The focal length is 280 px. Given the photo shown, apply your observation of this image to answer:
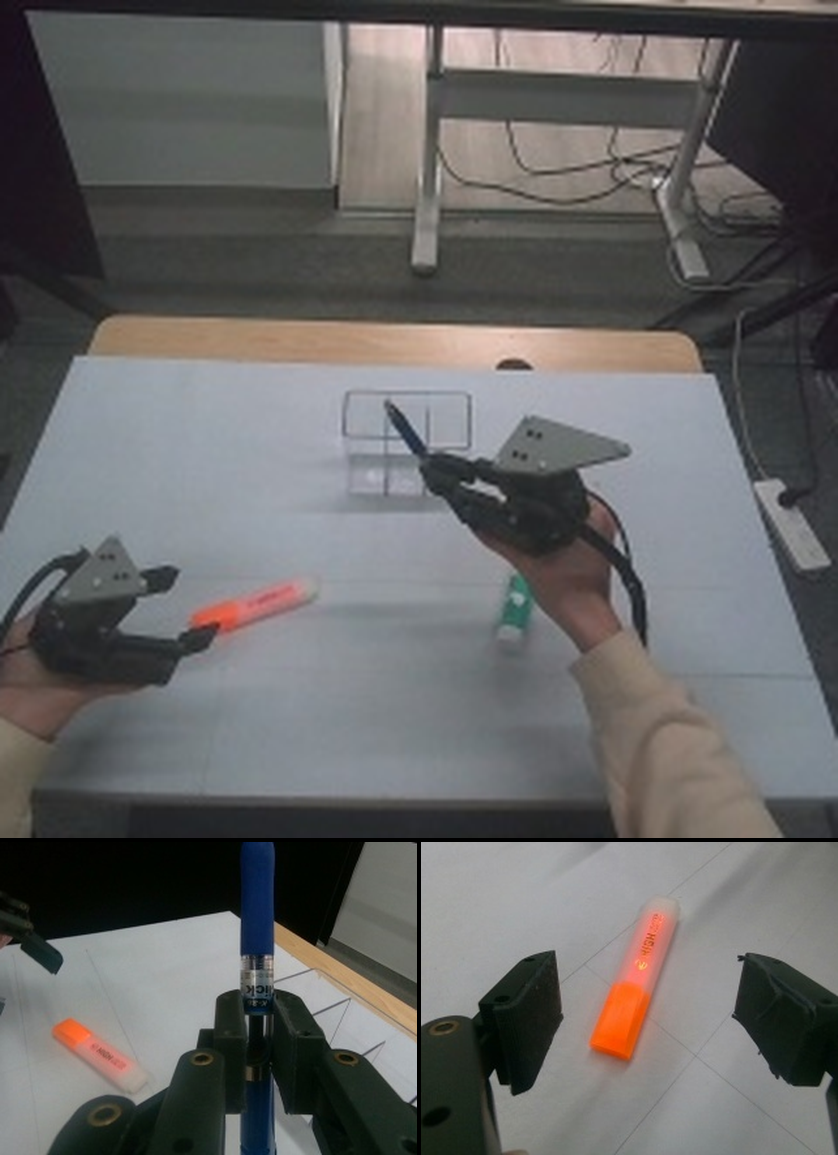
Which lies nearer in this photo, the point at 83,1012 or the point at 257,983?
the point at 257,983

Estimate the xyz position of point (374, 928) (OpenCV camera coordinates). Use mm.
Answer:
(976, -411, 1582)

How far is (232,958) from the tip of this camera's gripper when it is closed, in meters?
0.354

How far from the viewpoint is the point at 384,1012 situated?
1.311 ft

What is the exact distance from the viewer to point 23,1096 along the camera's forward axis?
259 millimetres

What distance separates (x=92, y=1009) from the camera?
350mm

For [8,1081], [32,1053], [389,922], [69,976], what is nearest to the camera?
[8,1081]

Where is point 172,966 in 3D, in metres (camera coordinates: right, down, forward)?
(-0.052, -0.048, 0.429)

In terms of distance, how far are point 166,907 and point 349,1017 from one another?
0.632 meters

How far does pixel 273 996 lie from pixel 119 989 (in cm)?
31.6

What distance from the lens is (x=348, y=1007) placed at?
37.8 cm

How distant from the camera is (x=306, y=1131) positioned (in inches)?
9.38

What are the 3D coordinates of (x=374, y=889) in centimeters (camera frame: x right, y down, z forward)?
(94.0, -61.7, 152.2)

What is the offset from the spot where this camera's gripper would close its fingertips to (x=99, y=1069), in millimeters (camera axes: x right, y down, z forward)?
(-120, 61, 164)

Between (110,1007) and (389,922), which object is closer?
(110,1007)

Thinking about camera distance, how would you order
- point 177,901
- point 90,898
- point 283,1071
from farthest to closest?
1. point 177,901
2. point 90,898
3. point 283,1071

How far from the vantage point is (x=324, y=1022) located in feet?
1.147

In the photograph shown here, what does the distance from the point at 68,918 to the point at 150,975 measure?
39.3 cm

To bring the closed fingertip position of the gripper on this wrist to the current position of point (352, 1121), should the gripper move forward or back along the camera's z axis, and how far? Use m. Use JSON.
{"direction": "back", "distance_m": 0.061}

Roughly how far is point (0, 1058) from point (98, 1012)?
10.0cm

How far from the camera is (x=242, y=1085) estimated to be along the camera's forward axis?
0.075 meters

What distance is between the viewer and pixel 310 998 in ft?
1.264

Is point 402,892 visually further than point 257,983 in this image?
Yes

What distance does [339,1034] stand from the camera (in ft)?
1.096

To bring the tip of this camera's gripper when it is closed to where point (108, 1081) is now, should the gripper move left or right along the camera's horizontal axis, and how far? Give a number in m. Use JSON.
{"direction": "left", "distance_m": 0.111}

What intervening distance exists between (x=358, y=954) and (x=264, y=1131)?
1.886 m
